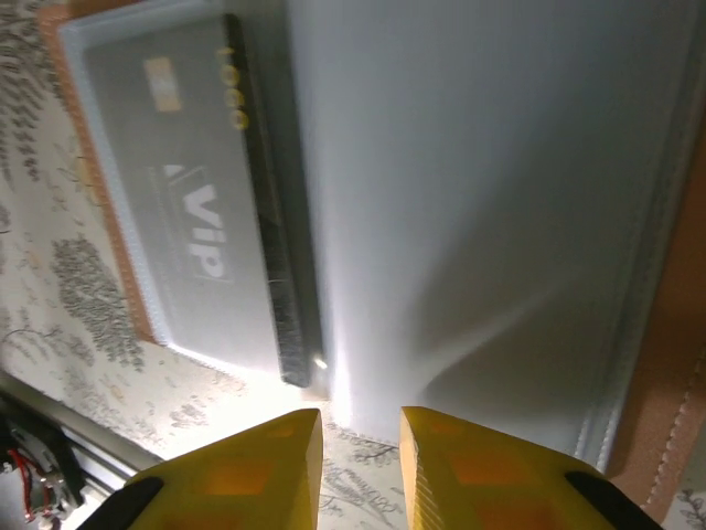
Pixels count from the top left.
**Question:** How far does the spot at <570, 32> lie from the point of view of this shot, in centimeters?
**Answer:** 5.9 cm

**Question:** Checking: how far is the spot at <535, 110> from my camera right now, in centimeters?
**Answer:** 6.5 cm

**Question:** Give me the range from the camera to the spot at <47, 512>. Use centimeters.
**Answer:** 32.6 cm

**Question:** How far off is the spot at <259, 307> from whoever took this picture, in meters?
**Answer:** 0.108 m

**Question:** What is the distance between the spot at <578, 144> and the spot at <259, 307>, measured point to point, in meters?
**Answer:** 0.078 m

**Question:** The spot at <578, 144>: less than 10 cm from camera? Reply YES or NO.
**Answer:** YES

